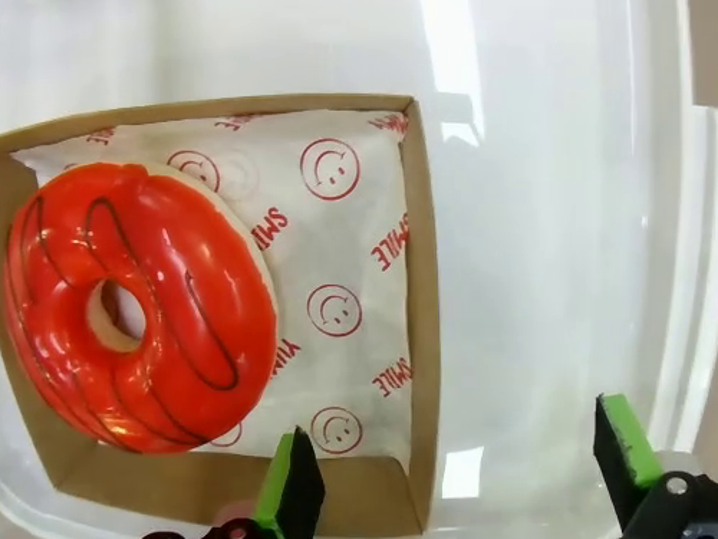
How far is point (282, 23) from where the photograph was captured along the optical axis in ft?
0.45

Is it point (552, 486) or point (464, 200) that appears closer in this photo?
point (464, 200)

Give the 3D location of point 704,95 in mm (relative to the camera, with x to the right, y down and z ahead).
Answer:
(119, -60, 146)

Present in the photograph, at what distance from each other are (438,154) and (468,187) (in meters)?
0.01

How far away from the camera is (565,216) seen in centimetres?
15.4

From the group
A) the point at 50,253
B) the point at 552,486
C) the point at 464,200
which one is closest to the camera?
the point at 50,253

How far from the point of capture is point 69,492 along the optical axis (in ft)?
0.55

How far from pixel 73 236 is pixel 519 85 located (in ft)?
0.44

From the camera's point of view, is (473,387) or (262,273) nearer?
(262,273)

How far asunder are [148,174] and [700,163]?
0.16 m

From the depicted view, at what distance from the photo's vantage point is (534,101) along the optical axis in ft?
0.47

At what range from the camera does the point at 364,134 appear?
14.5 centimetres

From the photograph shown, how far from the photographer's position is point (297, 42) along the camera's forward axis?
0.14 metres

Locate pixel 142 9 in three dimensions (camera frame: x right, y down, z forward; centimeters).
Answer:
(-6.7, -7.8, 13.5)

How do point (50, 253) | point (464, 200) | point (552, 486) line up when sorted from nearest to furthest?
point (50, 253) → point (464, 200) → point (552, 486)

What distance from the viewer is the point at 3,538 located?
8.84 inches

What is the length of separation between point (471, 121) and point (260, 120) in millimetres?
61

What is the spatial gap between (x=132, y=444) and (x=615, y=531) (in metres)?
0.18

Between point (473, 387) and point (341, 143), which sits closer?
point (341, 143)

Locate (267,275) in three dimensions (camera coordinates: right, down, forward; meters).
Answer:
(-0.026, 0.002, 0.146)

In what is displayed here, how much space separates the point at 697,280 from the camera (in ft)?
0.47

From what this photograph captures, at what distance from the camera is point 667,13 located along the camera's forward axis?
0.400ft

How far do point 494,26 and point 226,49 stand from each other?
78 millimetres
